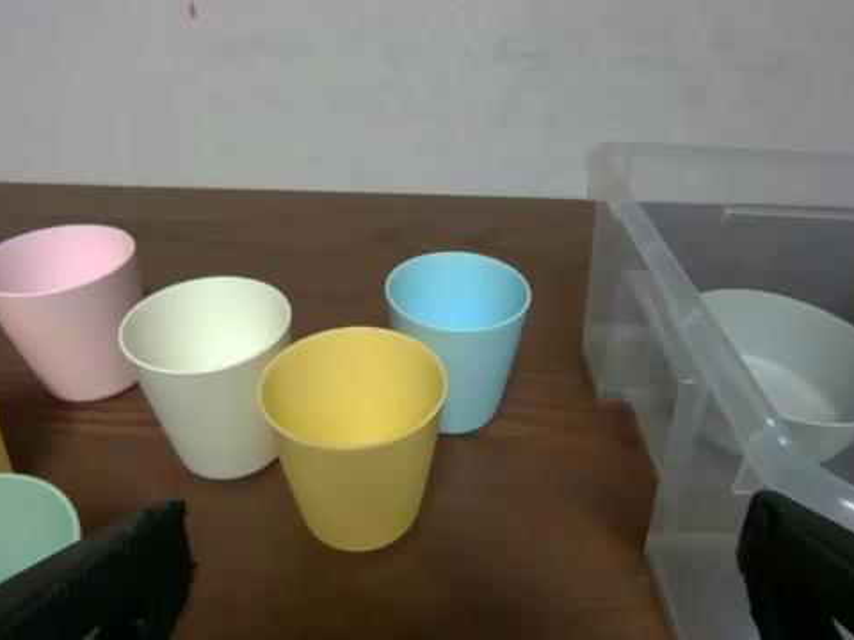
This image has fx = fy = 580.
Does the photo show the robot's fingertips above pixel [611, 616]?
Yes
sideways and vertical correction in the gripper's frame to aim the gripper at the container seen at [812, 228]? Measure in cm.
Right 23.0 centimetres; down 3.6 centimetres
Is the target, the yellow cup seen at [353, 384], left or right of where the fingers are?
Left
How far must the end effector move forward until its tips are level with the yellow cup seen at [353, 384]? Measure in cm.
16.6 centimetres
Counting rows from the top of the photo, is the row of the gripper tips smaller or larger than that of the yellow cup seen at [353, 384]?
Larger
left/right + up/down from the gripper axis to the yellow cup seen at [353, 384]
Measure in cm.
Left 4.8 centimetres; down 7.8 centimetres
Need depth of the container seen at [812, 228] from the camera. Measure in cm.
36.8 centimetres
